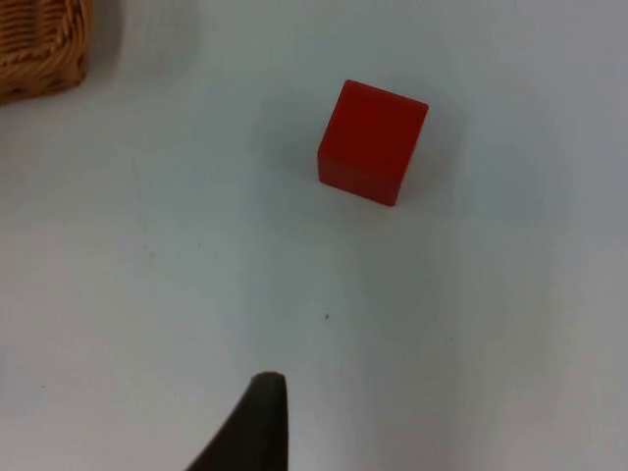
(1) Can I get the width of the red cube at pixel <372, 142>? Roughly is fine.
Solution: 5 cm
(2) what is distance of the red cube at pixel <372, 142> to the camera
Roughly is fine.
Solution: 33 cm
